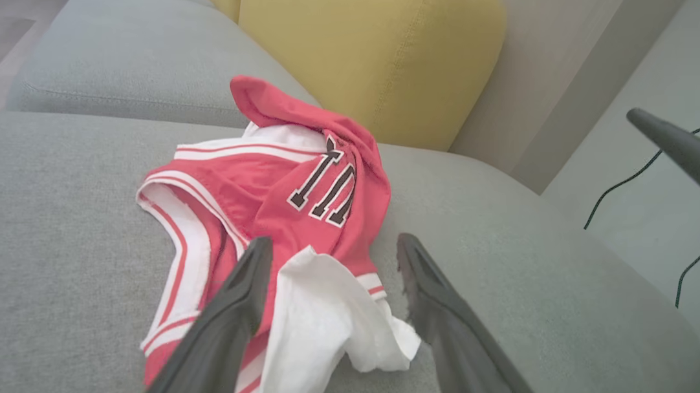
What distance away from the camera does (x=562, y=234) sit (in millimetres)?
479

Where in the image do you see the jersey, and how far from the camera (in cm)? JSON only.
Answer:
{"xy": [281, 190], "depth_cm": 22.8}

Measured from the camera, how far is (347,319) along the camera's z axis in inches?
6.37

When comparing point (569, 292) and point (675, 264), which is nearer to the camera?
point (569, 292)

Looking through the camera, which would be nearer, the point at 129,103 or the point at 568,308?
the point at 568,308

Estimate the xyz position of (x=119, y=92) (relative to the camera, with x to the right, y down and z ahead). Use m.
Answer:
(-0.358, -0.163, 0.474)

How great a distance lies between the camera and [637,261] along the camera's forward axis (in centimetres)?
76.0

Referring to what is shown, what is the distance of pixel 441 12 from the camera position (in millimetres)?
614

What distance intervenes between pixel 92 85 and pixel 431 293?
1.941 feet

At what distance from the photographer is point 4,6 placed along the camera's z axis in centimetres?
164.3

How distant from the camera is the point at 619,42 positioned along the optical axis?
66.4 centimetres

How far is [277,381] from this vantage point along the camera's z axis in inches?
5.24

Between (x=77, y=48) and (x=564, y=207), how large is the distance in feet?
3.84

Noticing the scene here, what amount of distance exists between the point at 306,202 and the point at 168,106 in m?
0.41

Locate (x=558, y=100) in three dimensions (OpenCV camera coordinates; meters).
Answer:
(0.437, -0.201, 0.689)

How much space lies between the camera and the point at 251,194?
0.24m

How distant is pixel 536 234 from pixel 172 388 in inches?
18.87

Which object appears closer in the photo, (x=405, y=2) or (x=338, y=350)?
(x=338, y=350)
